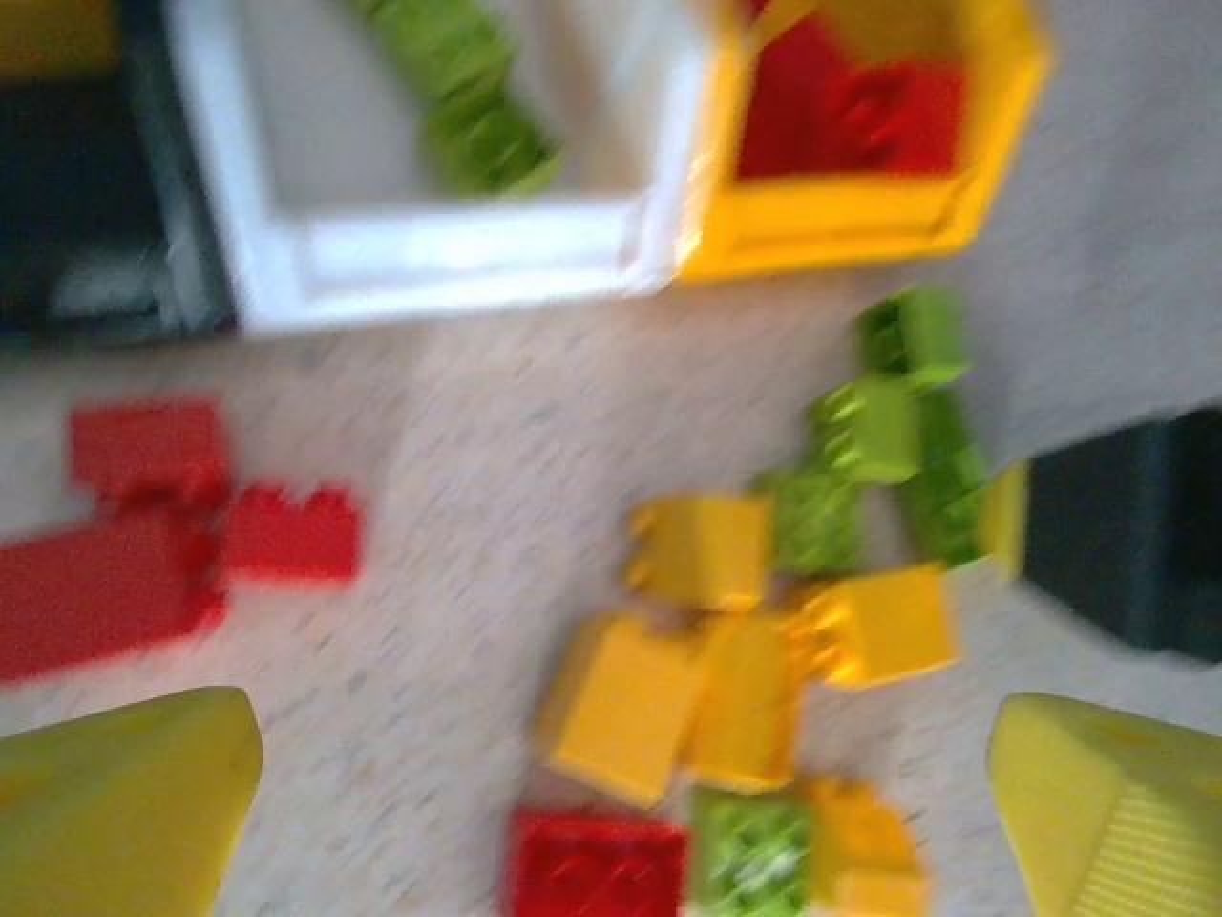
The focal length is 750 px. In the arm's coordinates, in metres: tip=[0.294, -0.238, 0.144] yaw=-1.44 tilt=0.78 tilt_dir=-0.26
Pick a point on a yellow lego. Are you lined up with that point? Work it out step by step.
Yellow lego: at (701, 558)
Spot straight below the gripper: (462, 674)
Offset right in the image ≈ 0.063 m
Offset up in the image ≈ 0.033 m
Image right, in the arm's axes = (cos(yaw), sin(yaw)) = (cos(-1.44), sin(-1.44)) = (0.130, -0.991)
Image up, in the arm's axes = (-sin(yaw), cos(yaw)) = (0.991, 0.130)
Move = offset right · image right + offset up · image up = 0.063 · (0.130, -0.991) + 0.033 · (0.991, 0.130) = (0.041, -0.058) m
Goal = tip + move = (0.294, -0.238) + (0.041, -0.058) = (0.335, -0.296) m
Distance to move = √(0.041² + (-0.058)²) = 0.071 m
Lined up (within 0.02 m)? 0.071 ≥ 0.02, so no
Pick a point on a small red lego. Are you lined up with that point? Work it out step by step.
Small red lego: at (583, 864)
Spot straight below the gripper: (462, 674)
Offset right in the image ≈ 0.030 m
Offset up in the image ≈ -0.048 m
Image right, in the arm's axes = (cos(yaw), sin(yaw)) = (cos(-1.44), sin(-1.44)) = (0.130, -0.991)
Image up, in the arm's axes = (-sin(yaw), cos(yaw)) = (0.991, 0.130)
Move = offset right · image right + offset up · image up = 0.030 · (0.130, -0.991) + (-0.048) · (0.991, 0.130) = (-0.044, -0.036) m
Goal = tip + move = (0.294, -0.238) + (-0.044, -0.036) = (0.250, -0.274) m
Distance to move = √((-0.044)² + (-0.036)²) = 0.057 m
Lined up (within 0.02 m)? 0.057 ≥ 0.02, so no
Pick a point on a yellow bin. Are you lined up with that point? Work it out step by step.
Yellow bin: at (766, 224)
Spot straight below the gripper: (462, 674)
Offset right in the image ≈ 0.079 m
Offset up in the image ≈ 0.135 m
Image right, in the arm's axes = (cos(yaw), sin(yaw)) = (cos(-1.44), sin(-1.44)) = (0.130, -0.991)
Image up, in the arm's axes = (-sin(yaw), cos(yaw)) = (0.991, 0.130)
Move = offset right · image right + offset up · image up = 0.079 · (0.130, -0.991) + 0.135 · (0.991, 0.130) = (0.144, -0.061) m
Goal = tip + move = (0.294, -0.238) + (0.144, -0.061) = (0.438, -0.299) m
Distance to move = √(0.144² + (-0.061)²) = 0.156 m
Lined up (within 0.02 m)? 0.156 ≥ 0.02, so no
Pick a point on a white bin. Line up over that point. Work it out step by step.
White bin: at (340, 234)
Spot straight below the gripper: (462, 674)
Offset right in the image ≈ -0.042 m
Offset up in the image ≈ 0.106 m
Image right, in the arm's axes = (cos(yaw), sin(yaw)) = (cos(-1.44), sin(-1.44)) = (0.130, -0.991)
Image up, in the arm's axes = (-sin(yaw), cos(yaw)) = (0.991, 0.130)
Move = offset right · image right + offset up · image up = -0.042 · (0.130, -0.991) + 0.106 · (0.991, 0.130) = (0.100, 0.055) m
Goal = tip + move = (0.294, -0.238) + (0.100, 0.055) = (0.394, -0.183) m
Distance to move = √(0.100² + 0.055²) = 0.114 m
Lined up before the move (within 0.02 m)? 0.114 ≥ 0.02, so no
